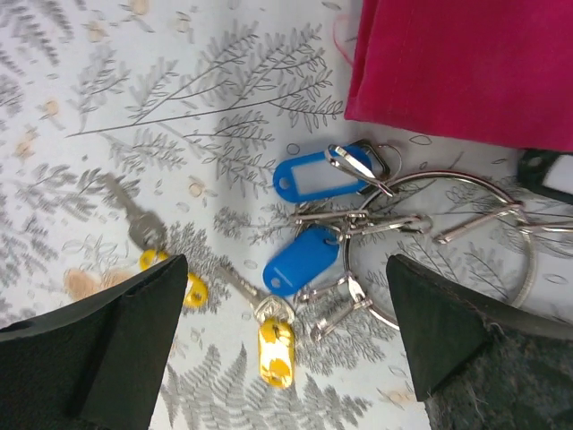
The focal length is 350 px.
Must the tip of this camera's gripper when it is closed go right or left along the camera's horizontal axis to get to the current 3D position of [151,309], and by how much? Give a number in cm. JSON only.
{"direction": "left", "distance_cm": 4.3}

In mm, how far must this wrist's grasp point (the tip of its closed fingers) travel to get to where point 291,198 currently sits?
39

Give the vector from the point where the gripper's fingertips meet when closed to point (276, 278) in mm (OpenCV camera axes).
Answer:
(-7, 14, 43)

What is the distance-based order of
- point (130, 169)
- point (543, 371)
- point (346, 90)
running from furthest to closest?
point (130, 169) > point (346, 90) > point (543, 371)

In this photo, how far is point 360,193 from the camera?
0.169 m

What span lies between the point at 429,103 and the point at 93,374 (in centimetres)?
13.3

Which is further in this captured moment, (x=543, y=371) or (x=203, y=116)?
(x=203, y=116)

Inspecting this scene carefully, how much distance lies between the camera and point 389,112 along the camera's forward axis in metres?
0.133

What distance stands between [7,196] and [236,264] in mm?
182

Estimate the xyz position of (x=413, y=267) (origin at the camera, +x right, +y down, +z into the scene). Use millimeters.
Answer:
(45, 17, 126)

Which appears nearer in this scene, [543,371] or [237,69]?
[543,371]

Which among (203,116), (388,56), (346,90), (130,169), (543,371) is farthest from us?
(130,169)

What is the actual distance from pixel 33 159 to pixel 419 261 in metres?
0.247

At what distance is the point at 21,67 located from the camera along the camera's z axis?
0.211 metres

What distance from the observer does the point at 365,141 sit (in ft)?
0.524

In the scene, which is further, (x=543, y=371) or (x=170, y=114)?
(x=170, y=114)

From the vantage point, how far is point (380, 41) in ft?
0.404

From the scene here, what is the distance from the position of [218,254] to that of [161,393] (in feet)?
0.430

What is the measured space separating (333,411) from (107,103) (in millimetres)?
226

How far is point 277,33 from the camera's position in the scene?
16.0cm

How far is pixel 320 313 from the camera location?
195 mm

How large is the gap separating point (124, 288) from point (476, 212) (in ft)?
0.473

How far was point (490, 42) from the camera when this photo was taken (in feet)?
0.375

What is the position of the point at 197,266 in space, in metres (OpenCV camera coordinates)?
(-0.056, 0.029, 0.212)

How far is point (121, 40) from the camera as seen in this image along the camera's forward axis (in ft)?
0.607

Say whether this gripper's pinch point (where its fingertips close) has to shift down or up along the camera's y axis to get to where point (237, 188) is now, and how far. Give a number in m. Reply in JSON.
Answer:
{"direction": "up", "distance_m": 0.035}

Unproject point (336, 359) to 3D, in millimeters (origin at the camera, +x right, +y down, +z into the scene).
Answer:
(27, 81, 200)
